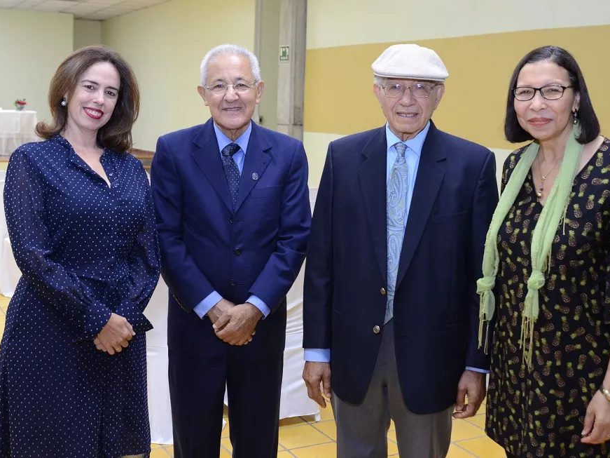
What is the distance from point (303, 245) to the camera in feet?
8.19

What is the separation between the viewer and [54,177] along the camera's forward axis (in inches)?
85.2

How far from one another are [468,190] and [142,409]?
4.09 feet

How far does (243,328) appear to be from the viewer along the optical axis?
239 cm

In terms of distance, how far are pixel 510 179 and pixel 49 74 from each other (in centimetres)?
1817

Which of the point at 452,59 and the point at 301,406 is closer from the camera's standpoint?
the point at 301,406

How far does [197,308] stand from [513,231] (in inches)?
41.8

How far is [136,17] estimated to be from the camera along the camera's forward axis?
17.6 metres

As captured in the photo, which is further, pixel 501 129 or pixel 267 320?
pixel 501 129

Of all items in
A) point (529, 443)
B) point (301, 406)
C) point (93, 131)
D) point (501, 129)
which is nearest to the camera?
point (529, 443)

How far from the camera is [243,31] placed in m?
12.4

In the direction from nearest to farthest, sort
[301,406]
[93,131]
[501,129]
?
[93,131]
[301,406]
[501,129]

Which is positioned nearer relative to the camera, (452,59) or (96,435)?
(96,435)

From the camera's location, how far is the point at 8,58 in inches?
693

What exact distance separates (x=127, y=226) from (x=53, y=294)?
300mm

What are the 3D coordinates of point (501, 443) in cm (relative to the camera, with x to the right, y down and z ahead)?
(56, 61, 203)

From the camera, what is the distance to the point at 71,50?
61.0 feet

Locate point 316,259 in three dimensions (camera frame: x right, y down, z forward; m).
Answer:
(0.04, 0.09, 2.18)

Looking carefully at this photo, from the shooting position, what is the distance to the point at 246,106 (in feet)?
8.01

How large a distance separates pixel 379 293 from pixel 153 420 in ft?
6.33

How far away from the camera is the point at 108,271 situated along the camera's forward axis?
87.5 inches

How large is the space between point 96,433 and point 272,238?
84 centimetres

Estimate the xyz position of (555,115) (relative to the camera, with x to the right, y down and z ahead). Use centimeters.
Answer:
(66, -30, 189)
